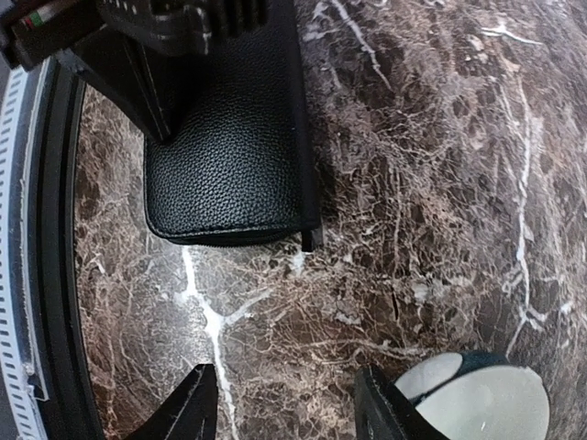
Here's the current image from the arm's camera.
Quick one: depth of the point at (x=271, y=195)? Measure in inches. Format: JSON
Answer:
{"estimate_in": 6.4}
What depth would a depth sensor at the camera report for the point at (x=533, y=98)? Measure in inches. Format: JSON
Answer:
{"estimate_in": 7.4}
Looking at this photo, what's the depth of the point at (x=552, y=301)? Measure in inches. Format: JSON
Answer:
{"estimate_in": 6.8}
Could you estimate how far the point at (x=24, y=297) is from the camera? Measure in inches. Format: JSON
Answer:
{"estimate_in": 7.8}
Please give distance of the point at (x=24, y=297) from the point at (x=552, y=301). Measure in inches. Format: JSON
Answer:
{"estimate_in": 16.8}
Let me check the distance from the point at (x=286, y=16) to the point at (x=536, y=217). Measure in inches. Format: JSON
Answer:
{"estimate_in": 8.9}
